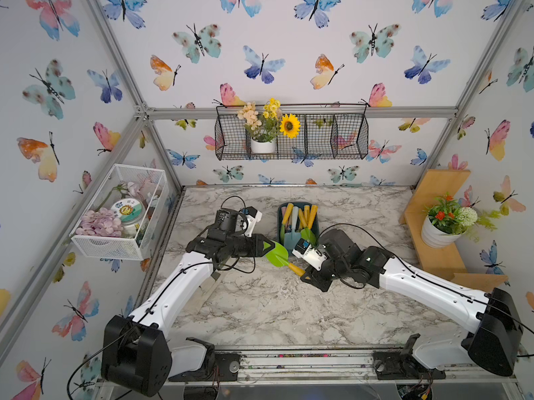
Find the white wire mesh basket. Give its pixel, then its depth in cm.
(123, 217), 65.4 cm
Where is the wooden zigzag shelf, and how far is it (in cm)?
(423, 185), 91.9 cm
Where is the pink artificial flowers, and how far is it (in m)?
(103, 222), 0.608 m
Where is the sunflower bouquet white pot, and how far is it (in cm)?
(264, 123), 87.8 cm
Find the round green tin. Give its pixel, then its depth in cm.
(129, 211), 66.6 cm
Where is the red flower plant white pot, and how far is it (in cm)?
(443, 223), 83.2 cm
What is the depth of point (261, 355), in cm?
78.0
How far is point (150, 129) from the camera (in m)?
0.990
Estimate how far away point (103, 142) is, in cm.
79.2
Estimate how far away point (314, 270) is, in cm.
67.1
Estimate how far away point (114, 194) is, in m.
0.753
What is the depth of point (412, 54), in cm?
82.7
